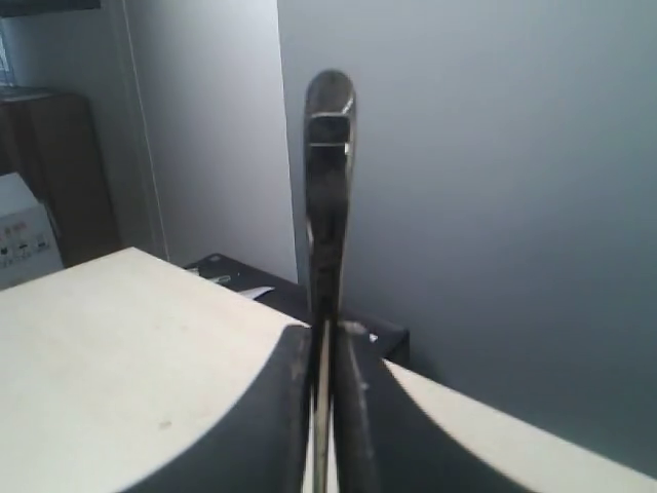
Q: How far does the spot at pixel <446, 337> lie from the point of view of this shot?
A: around 76.6 cm
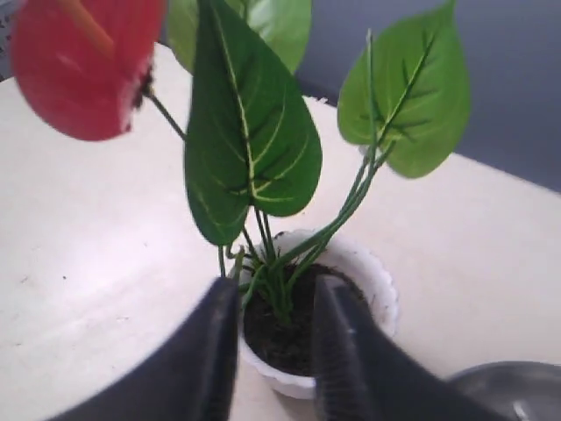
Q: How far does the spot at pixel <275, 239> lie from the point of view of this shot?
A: around 34.3 cm
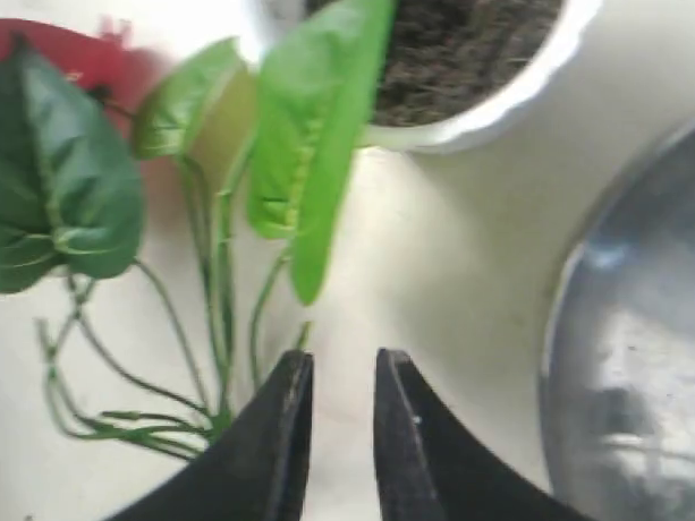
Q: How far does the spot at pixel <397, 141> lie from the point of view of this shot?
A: around 17.6 cm
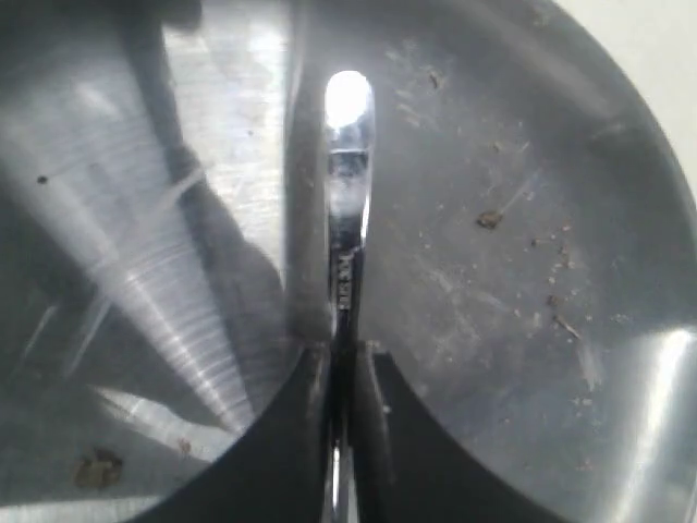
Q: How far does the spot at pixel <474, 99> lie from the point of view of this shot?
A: around 13.0 cm
